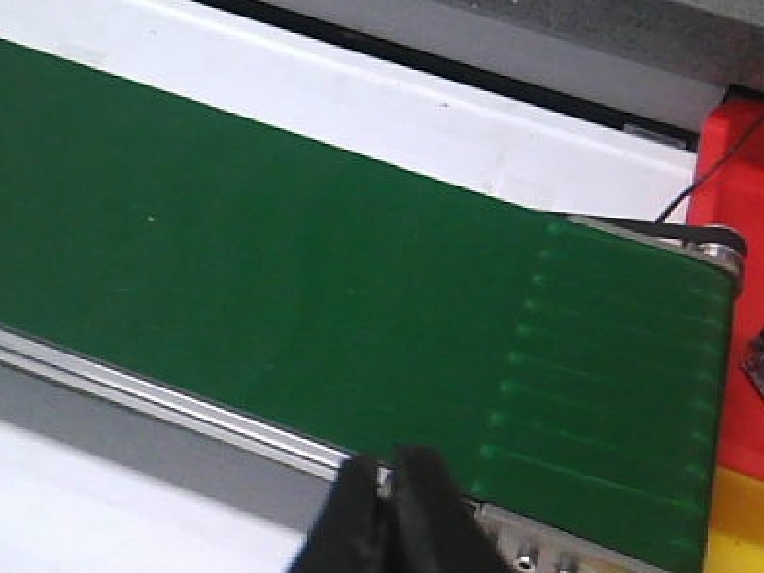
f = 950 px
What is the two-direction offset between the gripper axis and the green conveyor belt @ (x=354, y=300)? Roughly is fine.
Move 2 cm left and 8 cm down.

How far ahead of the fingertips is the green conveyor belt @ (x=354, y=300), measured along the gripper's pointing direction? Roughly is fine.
26 cm more.

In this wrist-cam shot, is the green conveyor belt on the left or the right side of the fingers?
Left, that's it.

